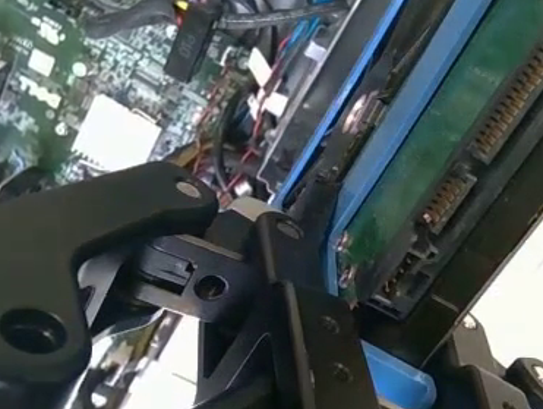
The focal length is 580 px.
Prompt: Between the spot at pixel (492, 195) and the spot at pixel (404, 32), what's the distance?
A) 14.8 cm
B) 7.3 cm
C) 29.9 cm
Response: B

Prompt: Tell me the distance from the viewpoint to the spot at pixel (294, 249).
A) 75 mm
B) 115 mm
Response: B

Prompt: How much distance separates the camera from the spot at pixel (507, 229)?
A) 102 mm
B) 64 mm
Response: A

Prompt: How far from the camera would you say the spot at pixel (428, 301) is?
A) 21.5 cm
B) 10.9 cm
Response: B

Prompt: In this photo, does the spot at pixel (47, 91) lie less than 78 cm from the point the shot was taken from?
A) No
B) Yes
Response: B

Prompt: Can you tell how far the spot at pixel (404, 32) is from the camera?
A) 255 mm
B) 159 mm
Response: B

